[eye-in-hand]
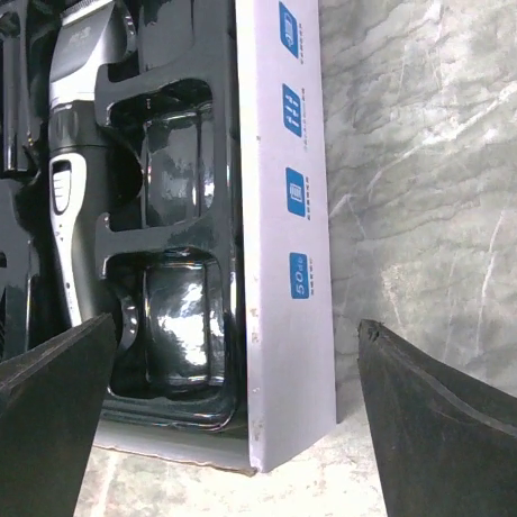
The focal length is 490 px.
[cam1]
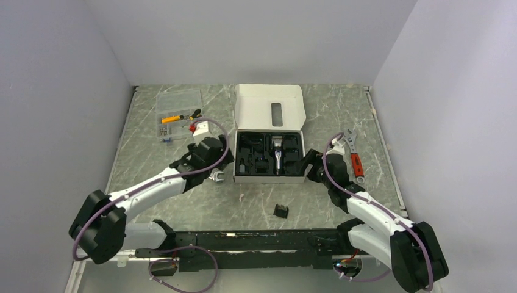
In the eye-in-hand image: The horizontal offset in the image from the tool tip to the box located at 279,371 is 14 millimeters to the right.
